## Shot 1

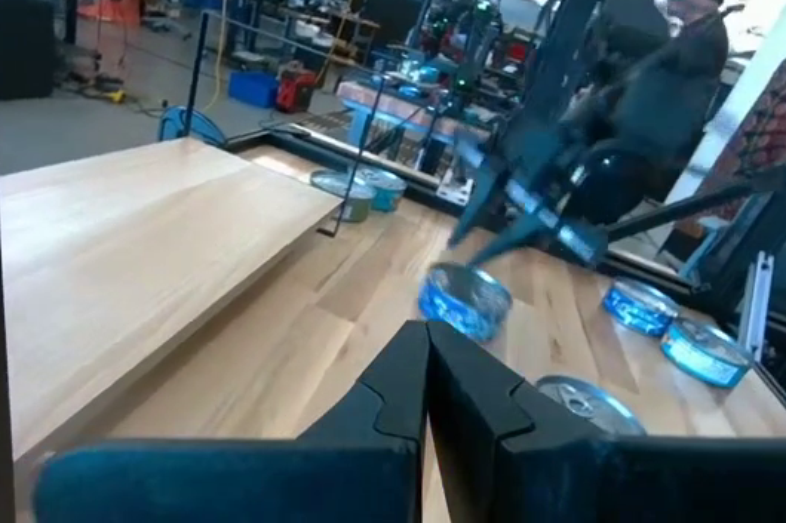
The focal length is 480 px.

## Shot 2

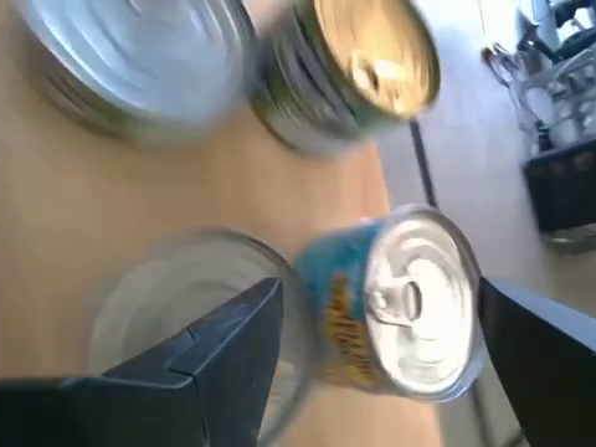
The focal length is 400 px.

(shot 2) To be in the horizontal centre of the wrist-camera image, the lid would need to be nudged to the left.
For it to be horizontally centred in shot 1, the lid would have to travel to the left.
